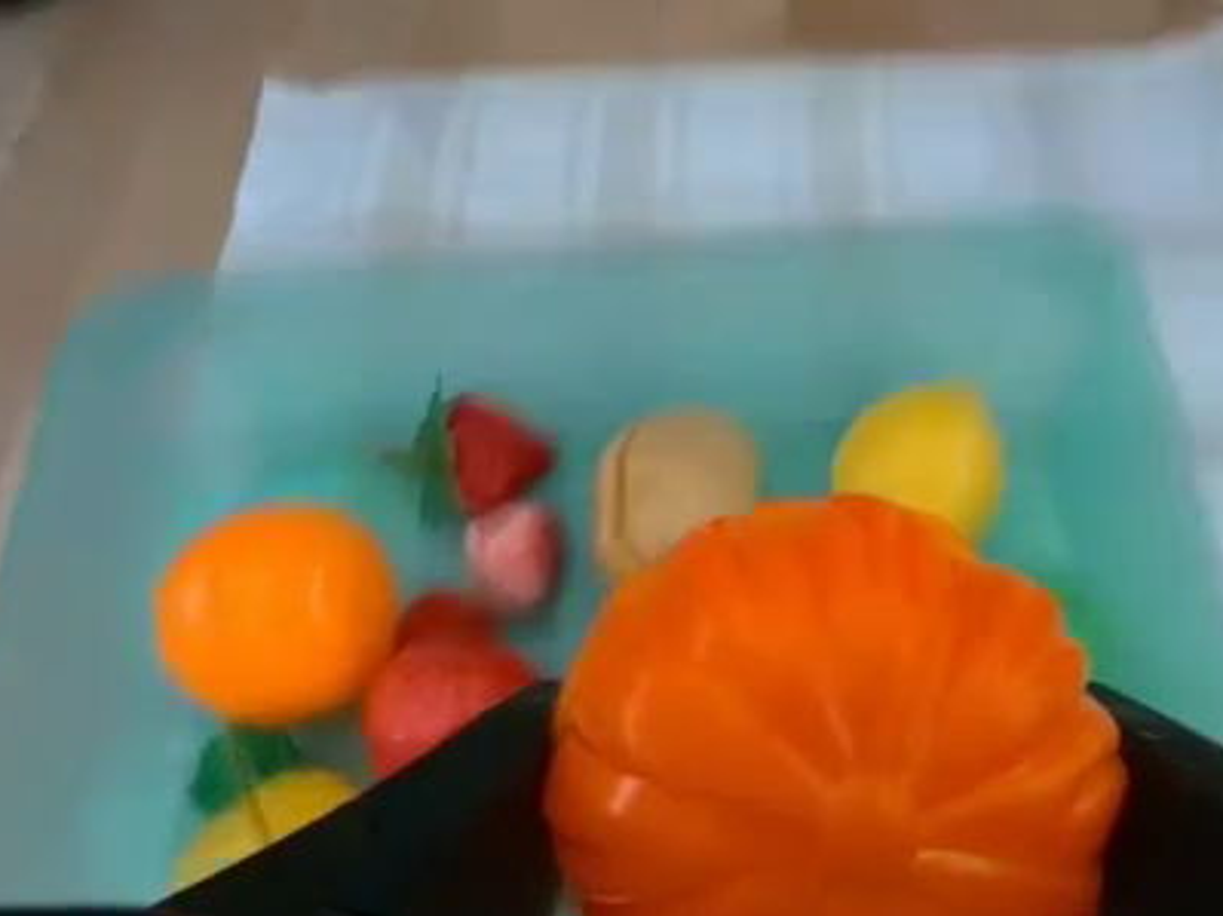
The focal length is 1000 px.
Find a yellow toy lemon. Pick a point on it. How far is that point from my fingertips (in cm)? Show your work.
Where the fingertips would meet: pixel (806, 735), depth ≈ 11.0 cm
Yellow toy lemon: pixel (921, 461), depth ≈ 24.5 cm
Forward = object depth - fingertip depth = 24.5 - 11.0 = 13.5 cm
Right of the fingertips ≈ 4.1 cm
Down from the fingertips ≈ -4.4 cm
Distance = √(forward² + right² + down²) = √(13.5² + 4.1² + (-4.4)²) = 14.8 cm
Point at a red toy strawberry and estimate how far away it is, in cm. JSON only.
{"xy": [495, 458], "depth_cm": 26.5}
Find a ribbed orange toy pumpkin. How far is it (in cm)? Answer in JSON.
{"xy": [829, 779], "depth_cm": 7.6}
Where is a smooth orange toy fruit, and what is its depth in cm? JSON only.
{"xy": [271, 608], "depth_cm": 22.3}
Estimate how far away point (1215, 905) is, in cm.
7.3
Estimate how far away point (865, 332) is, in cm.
27.6
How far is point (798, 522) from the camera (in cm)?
8.6
